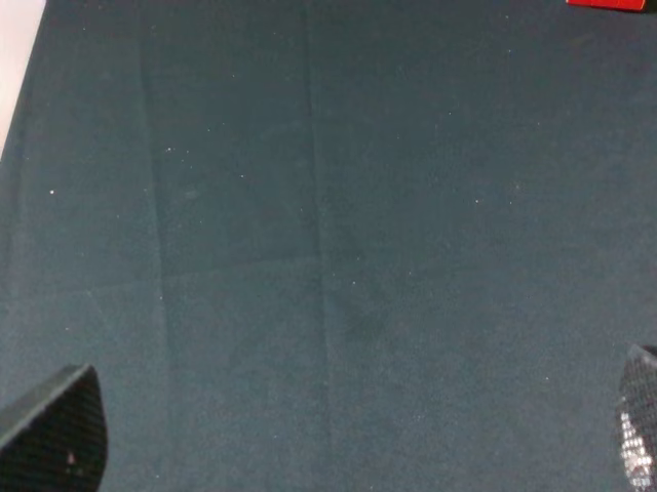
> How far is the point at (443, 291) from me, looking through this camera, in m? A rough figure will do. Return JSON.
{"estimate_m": 0.37}
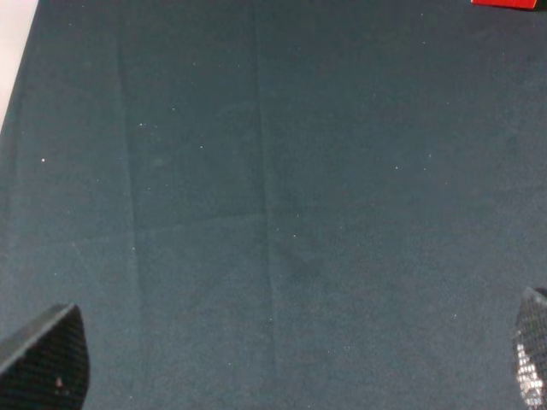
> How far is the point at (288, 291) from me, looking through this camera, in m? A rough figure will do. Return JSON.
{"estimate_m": 0.35}
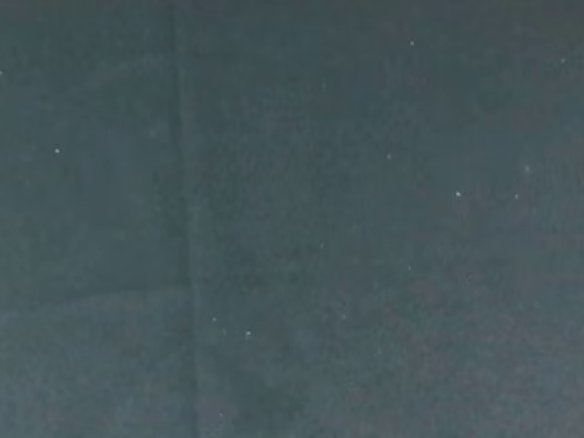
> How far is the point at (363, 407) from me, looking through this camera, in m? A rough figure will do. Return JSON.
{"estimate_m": 0.36}
